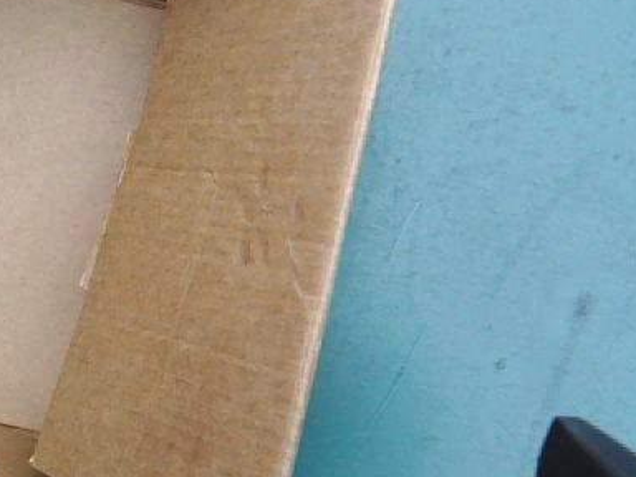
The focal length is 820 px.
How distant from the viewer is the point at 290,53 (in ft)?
0.72

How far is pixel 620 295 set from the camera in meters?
0.32

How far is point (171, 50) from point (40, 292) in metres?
0.11

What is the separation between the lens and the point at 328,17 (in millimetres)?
214

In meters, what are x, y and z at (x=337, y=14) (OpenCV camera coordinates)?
(0.005, -0.058, 0.213)

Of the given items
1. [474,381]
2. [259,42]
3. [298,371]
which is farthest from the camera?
[474,381]

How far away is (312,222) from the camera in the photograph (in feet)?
0.64

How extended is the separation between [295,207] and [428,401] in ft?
0.45

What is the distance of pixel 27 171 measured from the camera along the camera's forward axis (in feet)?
1.05

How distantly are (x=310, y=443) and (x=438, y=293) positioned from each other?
0.07 metres

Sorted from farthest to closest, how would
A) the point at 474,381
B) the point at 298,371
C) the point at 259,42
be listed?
1. the point at 474,381
2. the point at 259,42
3. the point at 298,371

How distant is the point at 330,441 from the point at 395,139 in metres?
0.12

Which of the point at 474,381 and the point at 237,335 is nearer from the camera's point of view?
the point at 237,335

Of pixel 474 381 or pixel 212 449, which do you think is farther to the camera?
pixel 474 381

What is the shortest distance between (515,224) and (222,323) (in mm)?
155

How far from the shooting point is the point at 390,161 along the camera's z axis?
0.32 metres

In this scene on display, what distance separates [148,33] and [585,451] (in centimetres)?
26.7

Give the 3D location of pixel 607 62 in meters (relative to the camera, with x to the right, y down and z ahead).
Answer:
(0.111, -0.068, 0.329)

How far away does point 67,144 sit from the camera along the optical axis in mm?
323

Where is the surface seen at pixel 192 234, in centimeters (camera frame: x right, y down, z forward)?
(-3.4, -0.1, 22.4)

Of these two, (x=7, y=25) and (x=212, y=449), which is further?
(x=7, y=25)

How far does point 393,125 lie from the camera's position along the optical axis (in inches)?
12.79

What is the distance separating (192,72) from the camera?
0.25 meters
